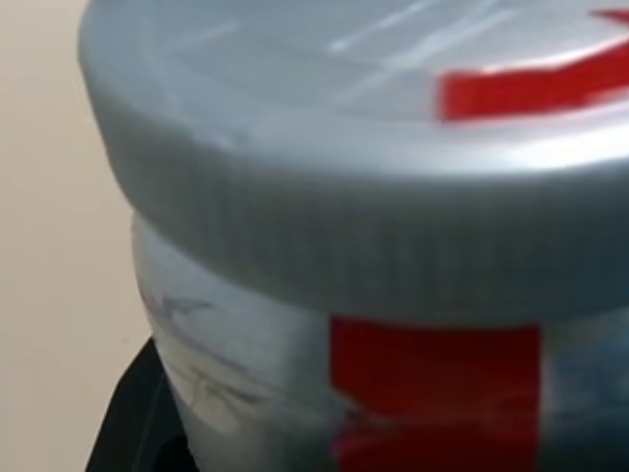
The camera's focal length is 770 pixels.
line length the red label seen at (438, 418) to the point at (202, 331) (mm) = 22
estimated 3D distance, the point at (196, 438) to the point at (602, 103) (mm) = 52
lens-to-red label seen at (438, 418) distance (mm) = 62
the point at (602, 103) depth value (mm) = 51
